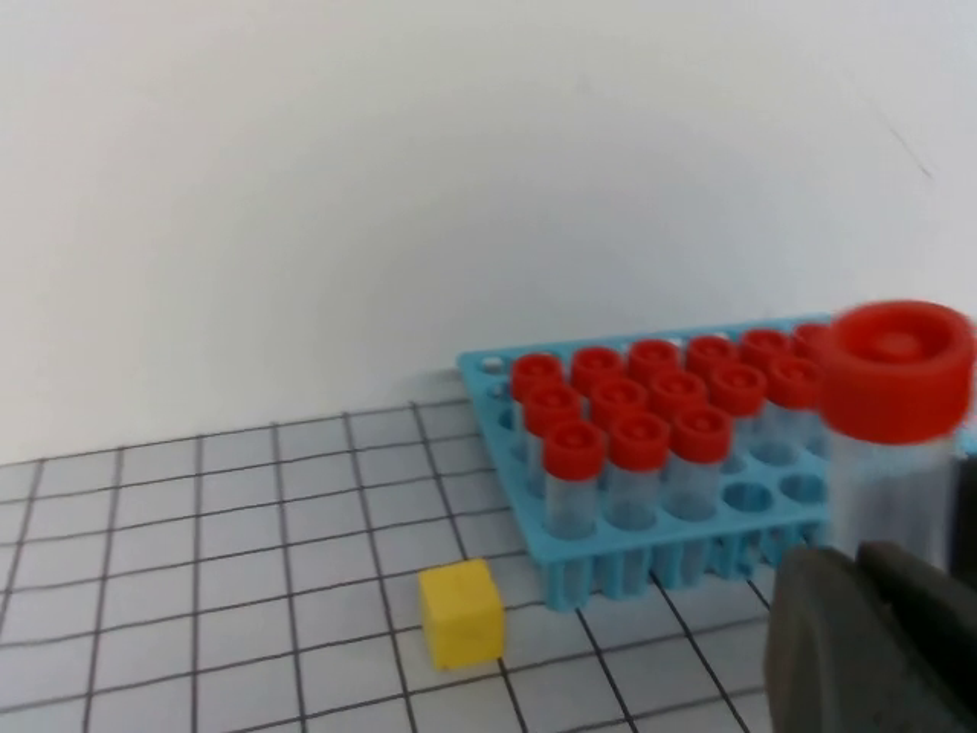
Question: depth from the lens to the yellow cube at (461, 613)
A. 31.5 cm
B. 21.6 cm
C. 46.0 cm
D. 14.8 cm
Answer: C.

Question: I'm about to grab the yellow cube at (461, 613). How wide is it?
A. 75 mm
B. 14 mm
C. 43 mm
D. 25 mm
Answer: C.

